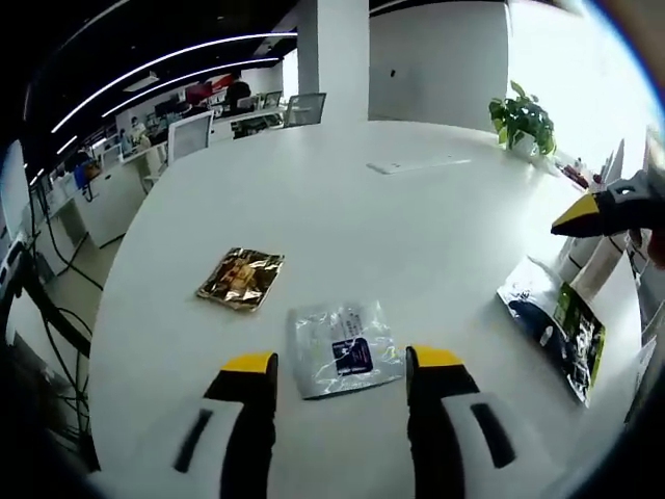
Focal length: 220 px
[INFO] distance from camera to the flat white strip at x=418, y=164 (metres): 0.384
[INFO] nearer of the gold foil sachet at x=240, y=278 and point x=458, y=109: gold foil sachet at x=240, y=278
[INFO] closer to viewer point x=192, y=139 vs the white table at x=416, y=224: white table at x=416, y=224
[INFO] camera range to point x=388, y=305 (metres): 0.151
[INFO] nearest to cam (point x=304, y=66|point x=430, y=231): point x=430, y=231
[INFO] point x=436, y=136 camera depth (metres): 0.662
[INFO] lens-to-point x=393, y=368 distance (metres): 0.114
